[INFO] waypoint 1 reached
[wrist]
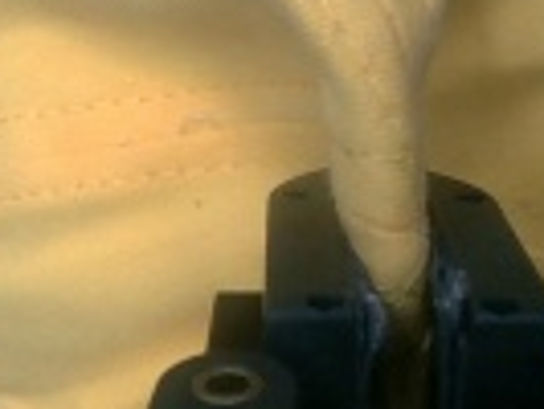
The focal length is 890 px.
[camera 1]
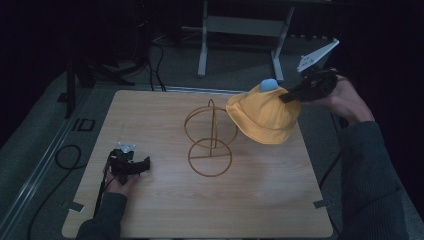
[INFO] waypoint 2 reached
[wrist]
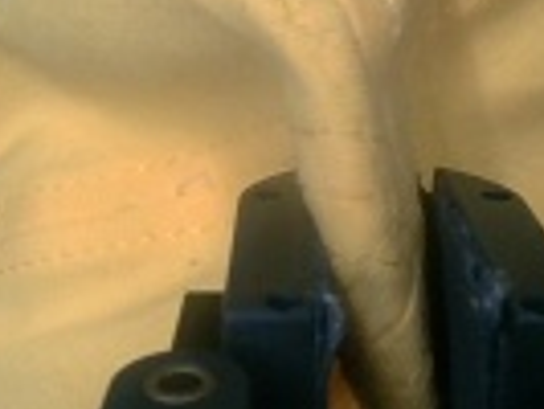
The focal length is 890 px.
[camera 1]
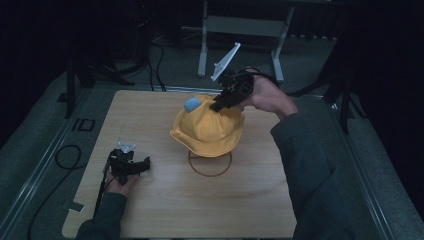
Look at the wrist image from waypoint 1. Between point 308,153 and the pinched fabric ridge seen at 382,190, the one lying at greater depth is point 308,153.
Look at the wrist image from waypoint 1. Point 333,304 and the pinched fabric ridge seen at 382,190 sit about 1.5 cm from each other.
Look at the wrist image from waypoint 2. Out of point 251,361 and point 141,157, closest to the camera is point 251,361.
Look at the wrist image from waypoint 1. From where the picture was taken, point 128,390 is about 12.9 cm away.
